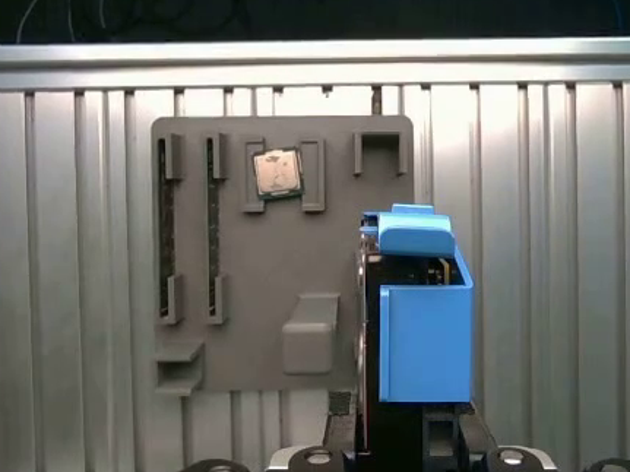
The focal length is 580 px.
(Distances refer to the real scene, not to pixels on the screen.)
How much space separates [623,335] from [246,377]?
0.311m

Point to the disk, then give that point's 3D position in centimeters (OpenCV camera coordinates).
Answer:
(423,314), at (2.4, 1.7, 12.7)

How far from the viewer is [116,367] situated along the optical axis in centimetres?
49.3

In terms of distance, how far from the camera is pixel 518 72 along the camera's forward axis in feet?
1.475

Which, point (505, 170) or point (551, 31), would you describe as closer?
point (505, 170)

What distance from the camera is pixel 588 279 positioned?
459mm

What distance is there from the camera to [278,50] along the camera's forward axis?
461 millimetres

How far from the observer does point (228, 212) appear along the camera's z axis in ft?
1.535

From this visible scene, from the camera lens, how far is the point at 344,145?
45.7cm

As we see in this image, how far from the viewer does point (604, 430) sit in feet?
1.530

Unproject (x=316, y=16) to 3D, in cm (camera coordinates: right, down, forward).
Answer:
(0.4, -49.5, 128.1)

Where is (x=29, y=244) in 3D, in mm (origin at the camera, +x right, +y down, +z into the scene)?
(-228, 6, 490)

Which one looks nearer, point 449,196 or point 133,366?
point 449,196

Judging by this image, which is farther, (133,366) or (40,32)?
(40,32)

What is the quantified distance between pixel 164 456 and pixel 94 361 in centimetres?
9.6

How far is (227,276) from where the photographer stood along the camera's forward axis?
47.0 centimetres

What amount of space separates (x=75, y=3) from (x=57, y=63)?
3.211ft

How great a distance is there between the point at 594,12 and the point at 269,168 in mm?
1135
